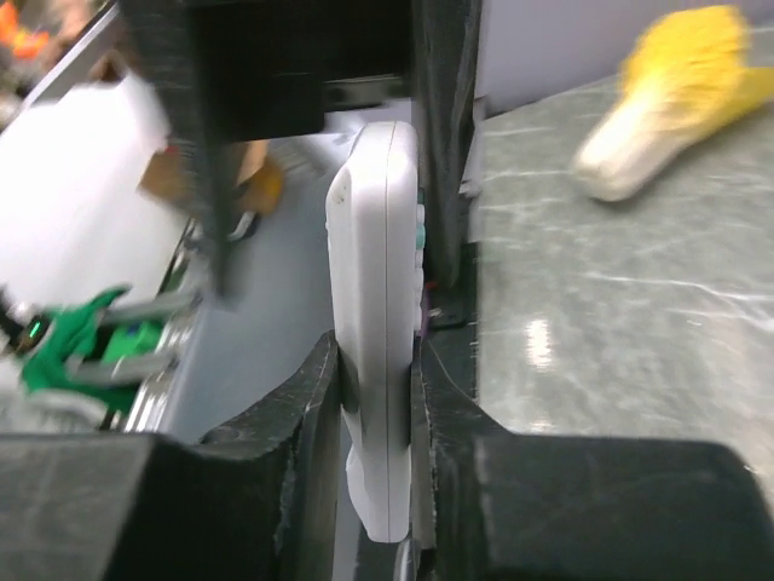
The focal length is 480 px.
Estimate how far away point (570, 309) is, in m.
0.493
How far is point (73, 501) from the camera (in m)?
0.031
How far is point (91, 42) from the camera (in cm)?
69.7
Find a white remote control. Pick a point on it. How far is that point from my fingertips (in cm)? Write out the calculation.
Where the fingertips would meet: at (378, 347), depth ≈ 14.9 cm
White remote control: at (375, 214), depth ≈ 10.1 cm
Forward = object depth - fingertip depth = 10.1 - 14.9 = -4.8 cm
Right of the fingertips ≈ 0.1 cm
Down from the fingertips ≈ -3.4 cm
Total distance = sqrt(forward^2 + right^2 + down^2) = sqrt((-4.8)^2 + 0.1^2 + (-3.4)^2) = 5.9 cm
